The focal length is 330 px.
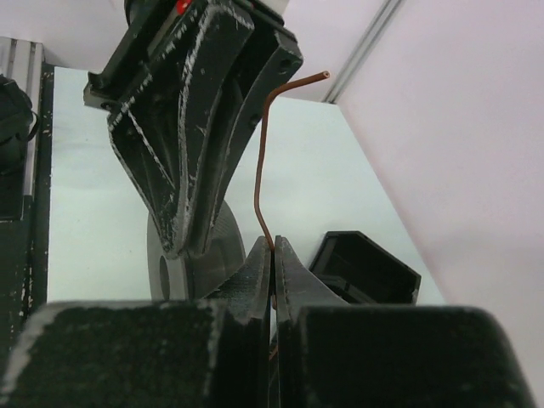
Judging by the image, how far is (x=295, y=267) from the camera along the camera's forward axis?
104 mm

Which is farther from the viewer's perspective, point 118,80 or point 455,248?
point 455,248

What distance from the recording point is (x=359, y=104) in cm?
91.4

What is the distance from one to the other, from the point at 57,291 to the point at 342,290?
398 millimetres

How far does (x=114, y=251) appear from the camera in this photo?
1.601 ft

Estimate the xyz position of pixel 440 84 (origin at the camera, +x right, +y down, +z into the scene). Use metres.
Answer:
(0.350, -0.258, 0.700)

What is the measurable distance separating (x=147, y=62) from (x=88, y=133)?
507 mm

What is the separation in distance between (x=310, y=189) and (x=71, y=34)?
58.0cm

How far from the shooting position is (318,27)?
2.642 feet

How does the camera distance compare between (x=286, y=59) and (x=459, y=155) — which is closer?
(x=286, y=59)

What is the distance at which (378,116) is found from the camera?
854mm

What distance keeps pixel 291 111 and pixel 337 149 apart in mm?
153

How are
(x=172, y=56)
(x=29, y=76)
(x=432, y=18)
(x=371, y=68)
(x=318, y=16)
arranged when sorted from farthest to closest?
(x=371, y=68), (x=318, y=16), (x=432, y=18), (x=29, y=76), (x=172, y=56)

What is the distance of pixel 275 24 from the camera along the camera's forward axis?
0.162 m

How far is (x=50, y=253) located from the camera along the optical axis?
452 mm

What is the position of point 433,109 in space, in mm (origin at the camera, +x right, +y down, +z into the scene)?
(343, -210, 715)

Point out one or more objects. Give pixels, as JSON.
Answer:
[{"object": "cable", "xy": [261, 154]}]

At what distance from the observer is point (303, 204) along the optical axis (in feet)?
2.277
